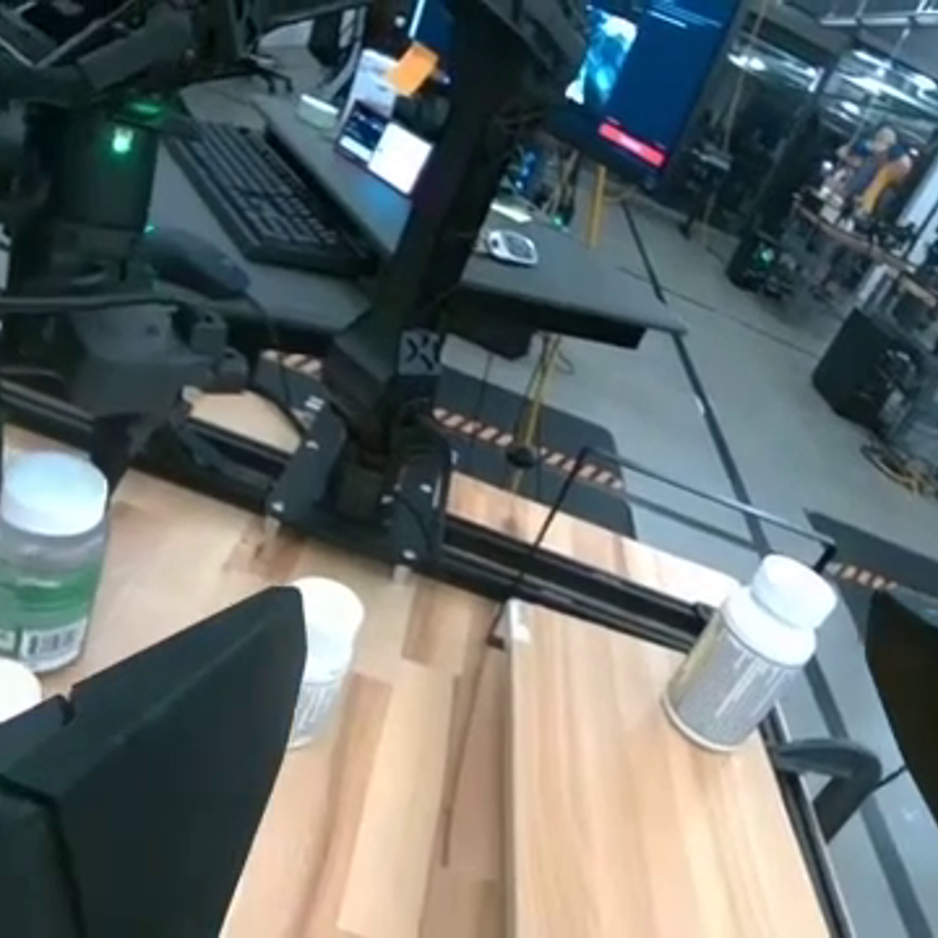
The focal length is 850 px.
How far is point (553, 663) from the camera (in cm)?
58.9
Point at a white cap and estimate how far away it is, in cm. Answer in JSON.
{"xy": [50, 504], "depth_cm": 41.7}
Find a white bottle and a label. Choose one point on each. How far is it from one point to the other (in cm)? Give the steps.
White bottle: pixel (751, 652), depth ≈ 54.3 cm
Label: pixel (29, 608), depth ≈ 43.3 cm
Gap across the image ≈ 40.3 cm
Depth gap = 54.3 − 43.3 = 11.0 cm
Total distance = √(gap across the image² + depth gap²) = √(40.3² + 11.0²) = 41.8 cm
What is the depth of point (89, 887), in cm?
6.3
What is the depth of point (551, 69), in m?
0.514
